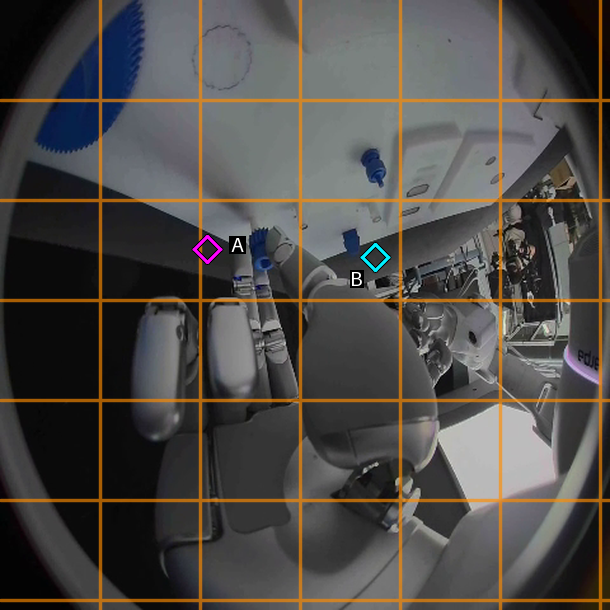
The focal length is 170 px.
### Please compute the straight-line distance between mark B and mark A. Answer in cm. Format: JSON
{"estimate_cm": 30.8}

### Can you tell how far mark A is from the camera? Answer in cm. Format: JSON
{"estimate_cm": 15.9}

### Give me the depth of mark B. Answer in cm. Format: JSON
{"estimate_cm": 33.1}

